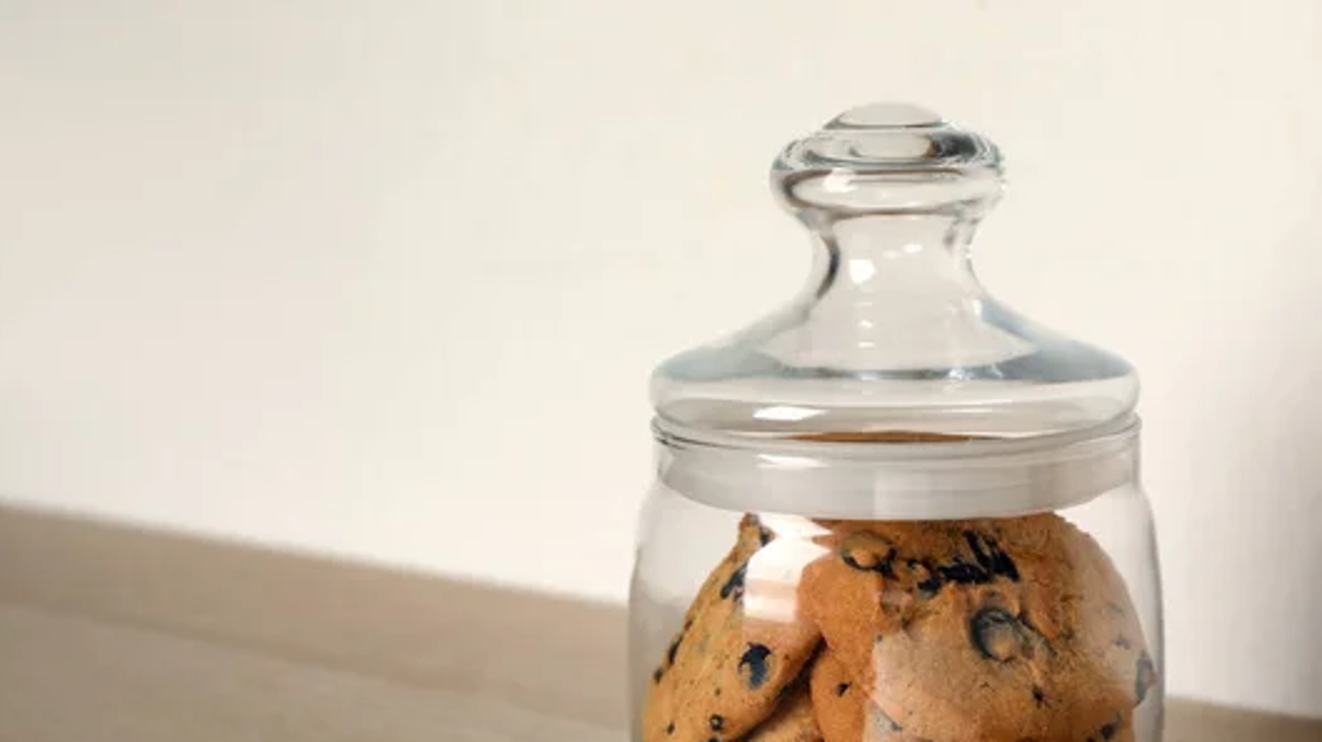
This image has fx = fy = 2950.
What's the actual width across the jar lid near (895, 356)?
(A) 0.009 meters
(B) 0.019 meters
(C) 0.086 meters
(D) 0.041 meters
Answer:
C
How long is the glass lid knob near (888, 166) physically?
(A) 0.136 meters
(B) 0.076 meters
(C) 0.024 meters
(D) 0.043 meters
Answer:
D
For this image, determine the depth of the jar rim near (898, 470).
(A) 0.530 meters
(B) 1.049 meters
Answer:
A
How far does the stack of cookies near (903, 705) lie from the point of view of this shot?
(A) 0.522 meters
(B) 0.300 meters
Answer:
A
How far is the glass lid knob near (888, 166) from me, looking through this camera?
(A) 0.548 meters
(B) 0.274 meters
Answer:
A
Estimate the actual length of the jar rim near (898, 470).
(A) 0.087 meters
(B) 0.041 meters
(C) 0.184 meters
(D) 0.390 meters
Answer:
A
